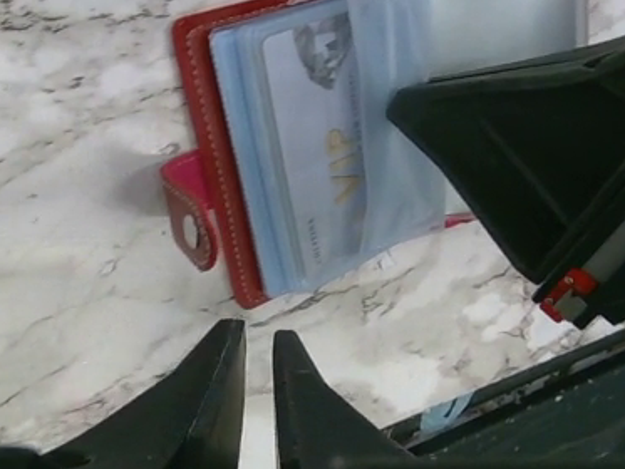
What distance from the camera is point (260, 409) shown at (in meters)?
0.27

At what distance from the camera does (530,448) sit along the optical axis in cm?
37.6

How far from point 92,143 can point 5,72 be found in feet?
0.10

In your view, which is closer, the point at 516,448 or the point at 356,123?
the point at 356,123

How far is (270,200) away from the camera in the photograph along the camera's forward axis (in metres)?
0.22

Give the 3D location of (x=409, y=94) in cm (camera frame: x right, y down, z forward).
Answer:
(3.2, -4.6, 22.2)

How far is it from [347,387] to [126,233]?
126mm

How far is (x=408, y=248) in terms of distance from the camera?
0.908 feet

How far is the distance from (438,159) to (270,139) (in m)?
0.06

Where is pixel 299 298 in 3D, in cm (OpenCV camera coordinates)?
(-0.5, 2.5, 25.7)

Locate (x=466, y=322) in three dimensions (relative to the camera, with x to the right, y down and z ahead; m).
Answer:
(0.072, 0.042, 0.311)

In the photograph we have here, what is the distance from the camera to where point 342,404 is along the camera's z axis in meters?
0.10

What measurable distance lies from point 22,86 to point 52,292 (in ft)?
0.21

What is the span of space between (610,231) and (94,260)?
152 mm

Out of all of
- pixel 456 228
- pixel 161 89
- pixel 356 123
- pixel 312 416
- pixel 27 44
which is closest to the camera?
pixel 312 416

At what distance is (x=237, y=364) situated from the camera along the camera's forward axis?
0.422 feet

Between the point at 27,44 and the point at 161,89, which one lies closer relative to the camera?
the point at 27,44

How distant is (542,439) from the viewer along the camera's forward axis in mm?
380

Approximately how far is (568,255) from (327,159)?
8.5 centimetres

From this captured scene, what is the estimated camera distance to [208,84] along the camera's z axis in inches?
8.08

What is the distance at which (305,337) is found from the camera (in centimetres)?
26.5

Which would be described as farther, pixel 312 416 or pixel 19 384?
pixel 19 384

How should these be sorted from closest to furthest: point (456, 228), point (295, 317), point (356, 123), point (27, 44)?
point (27, 44)
point (356, 123)
point (295, 317)
point (456, 228)
